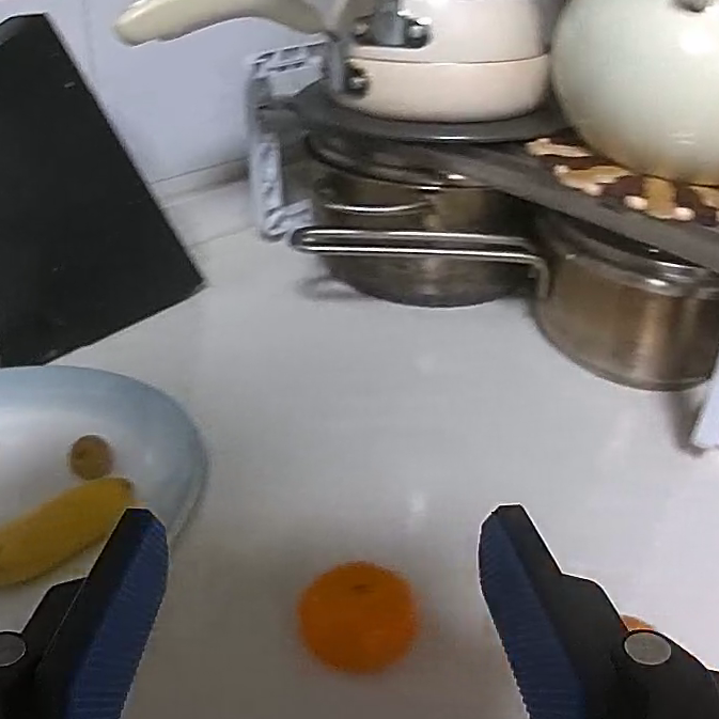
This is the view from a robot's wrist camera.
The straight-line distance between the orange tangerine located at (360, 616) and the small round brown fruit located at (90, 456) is 173 millimetres.
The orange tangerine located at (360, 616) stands 38 millimetres high.
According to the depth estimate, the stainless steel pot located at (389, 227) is 435 millimetres from the camera.
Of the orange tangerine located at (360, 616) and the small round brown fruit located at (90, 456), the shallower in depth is the orange tangerine.
